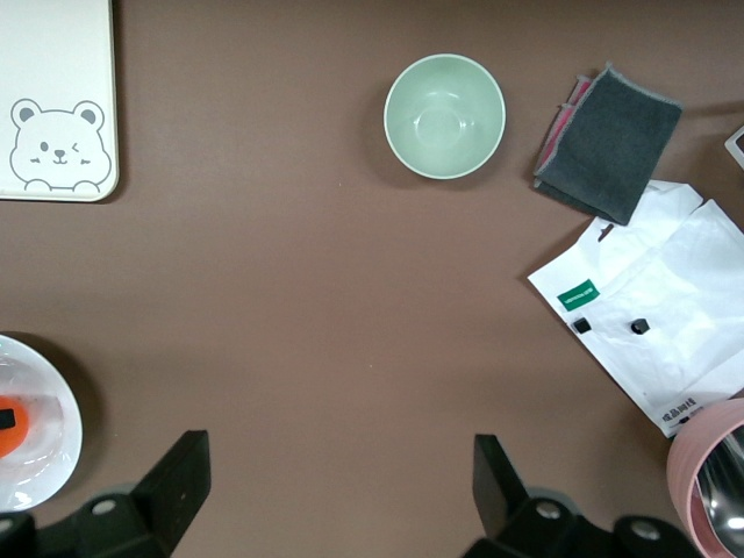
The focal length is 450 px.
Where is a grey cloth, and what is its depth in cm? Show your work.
Location: (598, 169)
Edge pixels: (576, 207), (637, 86)
Size in the image = √((637 − 576)² + (207 − 86)²) = 136 px
Real size ≈ 14.1 cm
Distance = focal length × real size ÷ size in the image = 450 × 14.1 ÷ 136 = 46.7 cm
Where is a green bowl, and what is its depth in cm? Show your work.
Location: (445, 111)
Edge pixels: (444, 54), (444, 178)
Size in the image = 178 − 54 = 124 px
Real size ≈ 12.2 cm
Distance = focal length × real size ÷ size in the image = 450 × 12.2 ÷ 124 = 44.3 cm
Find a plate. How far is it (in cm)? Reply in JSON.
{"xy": [40, 465], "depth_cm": 54.7}
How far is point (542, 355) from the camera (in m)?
0.53
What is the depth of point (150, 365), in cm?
54.4
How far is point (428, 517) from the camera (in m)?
0.56
